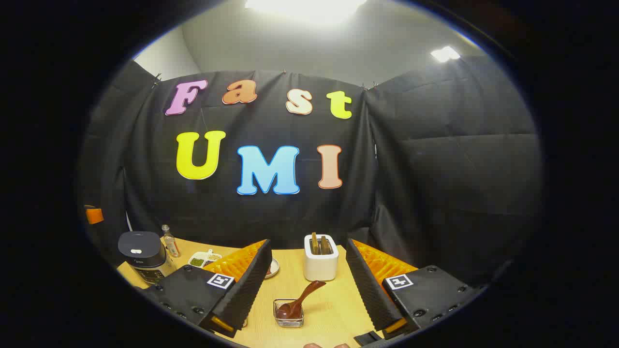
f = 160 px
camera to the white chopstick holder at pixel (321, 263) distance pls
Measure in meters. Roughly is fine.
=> 0.48 m
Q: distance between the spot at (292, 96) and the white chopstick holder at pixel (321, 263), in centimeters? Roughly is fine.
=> 112 cm
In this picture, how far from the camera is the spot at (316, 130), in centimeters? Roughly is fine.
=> 100 cm
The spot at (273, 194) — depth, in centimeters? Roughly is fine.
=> 87 cm
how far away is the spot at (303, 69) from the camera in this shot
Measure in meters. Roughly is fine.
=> 1.06 m
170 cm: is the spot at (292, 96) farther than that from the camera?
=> No
